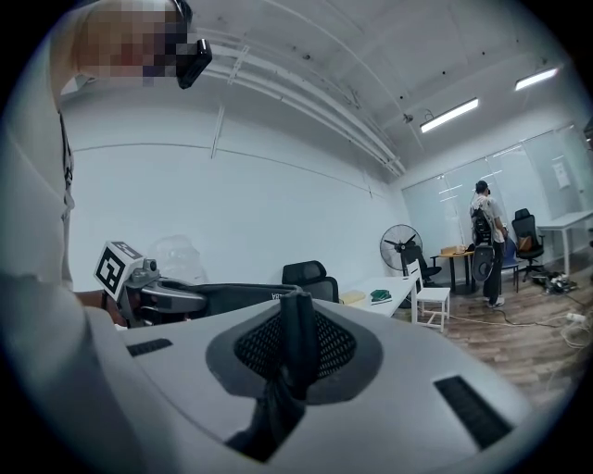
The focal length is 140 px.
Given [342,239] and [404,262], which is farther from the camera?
[404,262]

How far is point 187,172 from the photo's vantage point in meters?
0.854

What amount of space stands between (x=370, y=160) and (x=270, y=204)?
3.064m

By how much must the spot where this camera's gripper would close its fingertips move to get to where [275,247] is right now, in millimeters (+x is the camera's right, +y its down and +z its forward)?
(-177, 68, 1039)

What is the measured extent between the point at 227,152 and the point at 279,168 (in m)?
0.524

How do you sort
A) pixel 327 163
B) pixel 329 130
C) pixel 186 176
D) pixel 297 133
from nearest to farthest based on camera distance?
pixel 186 176
pixel 297 133
pixel 327 163
pixel 329 130

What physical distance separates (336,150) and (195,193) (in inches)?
86.36

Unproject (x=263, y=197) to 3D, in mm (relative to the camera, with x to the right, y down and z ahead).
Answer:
(-299, -310, 1185)

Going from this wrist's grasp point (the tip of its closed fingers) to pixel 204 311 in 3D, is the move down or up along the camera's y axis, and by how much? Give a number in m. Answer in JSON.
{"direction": "down", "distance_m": 0.068}

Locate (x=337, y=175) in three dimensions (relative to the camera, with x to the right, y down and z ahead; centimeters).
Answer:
(58.7, -85.0, 193.6)

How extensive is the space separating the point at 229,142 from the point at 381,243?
2580mm

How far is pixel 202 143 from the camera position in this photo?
37.04 inches

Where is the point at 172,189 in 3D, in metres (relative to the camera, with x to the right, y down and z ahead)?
(-0.890, -0.312, 0.777)

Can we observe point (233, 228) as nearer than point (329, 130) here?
Yes

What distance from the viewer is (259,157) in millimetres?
1250

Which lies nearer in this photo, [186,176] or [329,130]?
[186,176]

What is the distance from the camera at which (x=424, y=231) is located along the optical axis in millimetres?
2604

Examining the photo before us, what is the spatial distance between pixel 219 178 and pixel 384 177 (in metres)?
3.938

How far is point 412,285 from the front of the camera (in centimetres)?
108.8

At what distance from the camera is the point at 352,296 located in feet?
3.495

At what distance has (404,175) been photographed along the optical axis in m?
2.908

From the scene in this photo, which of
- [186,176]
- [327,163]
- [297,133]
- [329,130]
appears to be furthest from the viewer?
[329,130]

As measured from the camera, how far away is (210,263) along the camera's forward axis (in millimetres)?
845

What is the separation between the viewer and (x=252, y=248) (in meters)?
1.035

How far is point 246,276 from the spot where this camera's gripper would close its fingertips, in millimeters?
964

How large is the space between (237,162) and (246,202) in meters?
0.394

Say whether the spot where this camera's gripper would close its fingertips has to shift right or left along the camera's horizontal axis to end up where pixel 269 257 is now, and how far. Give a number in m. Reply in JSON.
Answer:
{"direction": "left", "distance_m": 0.221}
